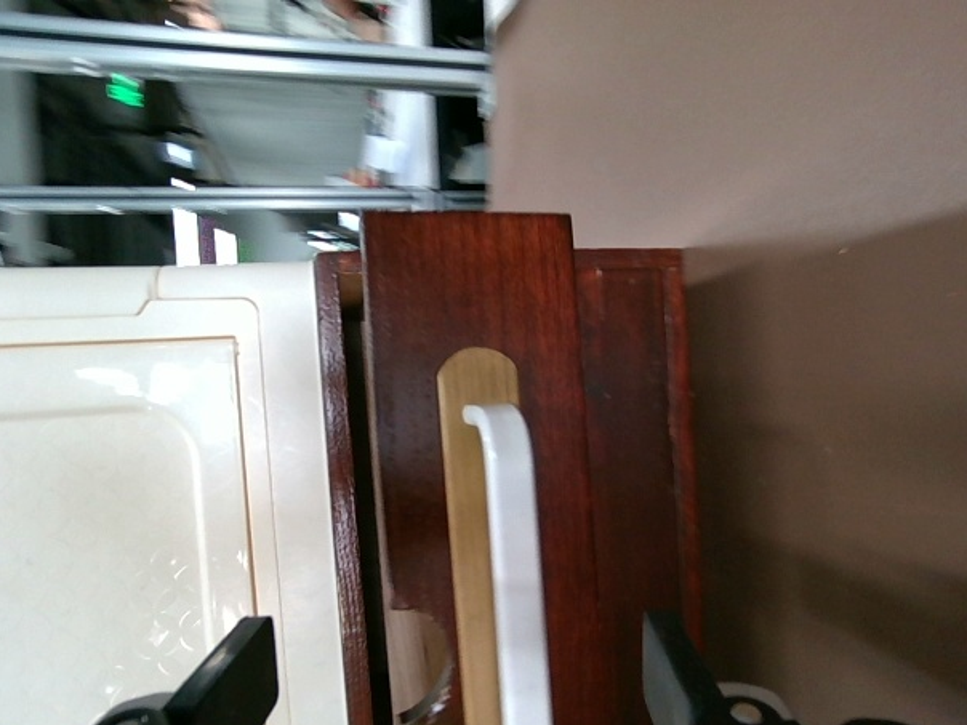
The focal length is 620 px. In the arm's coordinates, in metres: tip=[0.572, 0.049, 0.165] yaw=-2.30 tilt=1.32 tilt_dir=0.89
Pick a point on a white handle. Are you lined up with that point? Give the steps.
White handle: at (522, 660)
Spot straight below the gripper: (944, 520)
Error right in the picture: about -0.008 m
Error up in the picture: about -0.031 m
Picture right, in the arm's axes = (cos(yaw), sin(yaw)) = (cos(-2.30), sin(-2.30)) = (-0.666, -0.746)
Picture up, in the arm's axes = (-sin(yaw), cos(yaw)) = (0.746, -0.666)
Move = error right * picture right + error up * picture up = -0.008 * (-0.666, -0.746) + (-0.031) * (0.746, -0.666) = (-0.018, 0.027) m
New position = tip + move = (0.572, 0.049) + (-0.018, 0.027) = (0.554, 0.076) m
Length of the move = sqrt((-0.018)^2 + 0.027^2) = 0.032 m
Lined up (within 0.02 m)? 0.032 >= 0.02, so no
